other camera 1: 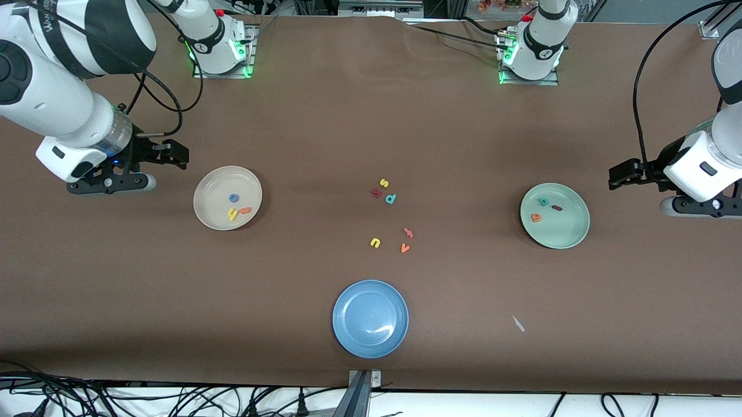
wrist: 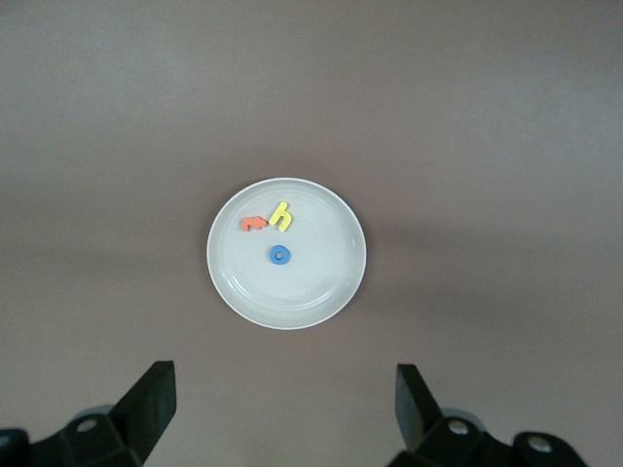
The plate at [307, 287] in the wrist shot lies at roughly 19.9 inches from the camera.
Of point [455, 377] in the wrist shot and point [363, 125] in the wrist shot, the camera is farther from point [455, 377] in the wrist shot.
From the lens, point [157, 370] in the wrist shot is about 5.4 inches away.
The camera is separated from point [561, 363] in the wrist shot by 21.5 inches.
